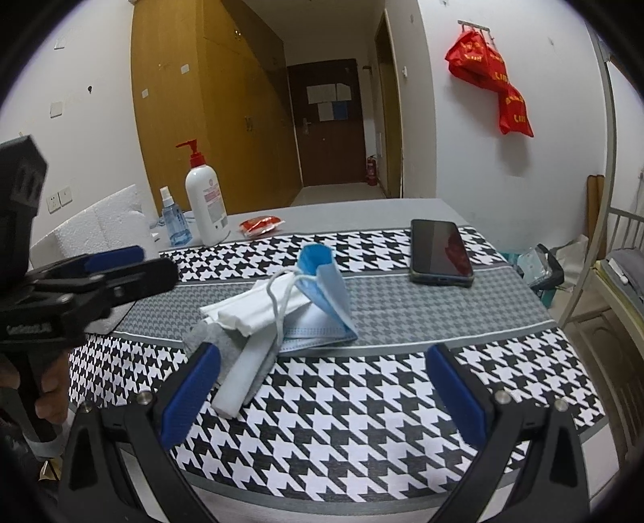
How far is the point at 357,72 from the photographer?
8.953 feet

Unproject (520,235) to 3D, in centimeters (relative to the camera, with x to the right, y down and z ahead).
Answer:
(129.1, -25.2, 121.2)

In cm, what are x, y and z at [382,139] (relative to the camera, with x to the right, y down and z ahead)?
(73.5, -163.1, 262.6)

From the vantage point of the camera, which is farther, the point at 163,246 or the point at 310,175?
the point at 310,175

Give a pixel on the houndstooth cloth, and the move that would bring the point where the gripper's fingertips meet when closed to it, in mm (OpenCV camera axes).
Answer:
(362, 410), offset (27, 59, 22)

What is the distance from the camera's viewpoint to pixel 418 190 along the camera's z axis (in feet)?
4.985

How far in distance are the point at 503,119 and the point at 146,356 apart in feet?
5.142

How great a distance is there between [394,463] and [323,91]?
13.224 ft

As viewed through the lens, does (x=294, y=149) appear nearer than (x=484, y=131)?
No

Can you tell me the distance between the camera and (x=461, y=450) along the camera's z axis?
11.0cm

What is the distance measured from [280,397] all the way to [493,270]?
285 mm

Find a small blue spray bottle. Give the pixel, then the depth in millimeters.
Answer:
[174, 221], 437 millimeters

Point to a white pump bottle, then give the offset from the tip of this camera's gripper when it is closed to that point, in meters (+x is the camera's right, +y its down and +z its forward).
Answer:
(206, 209), offset (-0.203, -0.148, 0.258)

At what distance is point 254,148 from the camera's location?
1948 millimetres

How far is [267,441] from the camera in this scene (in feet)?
0.450

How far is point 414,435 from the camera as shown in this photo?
12.8 centimetres

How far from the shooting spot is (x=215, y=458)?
0.406 ft

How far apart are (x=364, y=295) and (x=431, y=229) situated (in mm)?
176

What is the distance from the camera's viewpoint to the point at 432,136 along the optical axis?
107.7 cm

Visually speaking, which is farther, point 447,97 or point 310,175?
point 310,175
